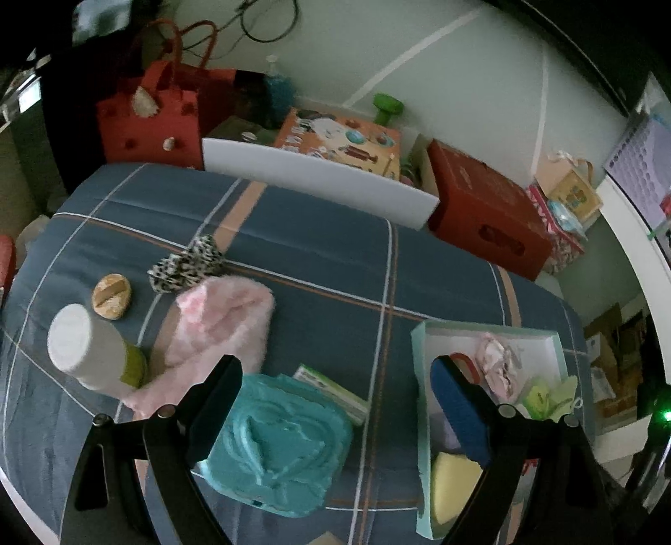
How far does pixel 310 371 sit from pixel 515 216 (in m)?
0.533

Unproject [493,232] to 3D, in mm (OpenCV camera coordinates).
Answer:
(338, -118, 462)

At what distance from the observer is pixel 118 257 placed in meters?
0.231

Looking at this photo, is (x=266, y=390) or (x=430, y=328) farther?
(x=430, y=328)

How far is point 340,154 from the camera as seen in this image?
1.369 ft

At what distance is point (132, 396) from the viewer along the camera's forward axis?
6.20 inches

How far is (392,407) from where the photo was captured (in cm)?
23.1

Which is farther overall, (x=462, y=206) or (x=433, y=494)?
(x=462, y=206)

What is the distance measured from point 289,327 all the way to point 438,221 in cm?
37.0

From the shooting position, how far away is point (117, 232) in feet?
0.807

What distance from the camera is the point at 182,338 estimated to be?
0.198 m

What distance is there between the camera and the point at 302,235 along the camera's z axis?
320 mm

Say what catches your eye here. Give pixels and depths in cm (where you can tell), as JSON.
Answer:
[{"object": "tray", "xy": [420, 348], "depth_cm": 24.7}, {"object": "pink fluffy cloth", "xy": [218, 326], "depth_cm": 20.8}, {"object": "white board", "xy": [318, 185], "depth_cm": 38.8}, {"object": "white bottle", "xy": [88, 351]}]

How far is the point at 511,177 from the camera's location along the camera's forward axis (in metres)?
0.586

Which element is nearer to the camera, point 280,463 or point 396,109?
point 280,463

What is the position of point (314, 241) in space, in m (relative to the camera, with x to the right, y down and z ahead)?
(-0.024, -0.059, 0.320)

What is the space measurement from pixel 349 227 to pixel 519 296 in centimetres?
32.6

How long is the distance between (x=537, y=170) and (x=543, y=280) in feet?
1.087
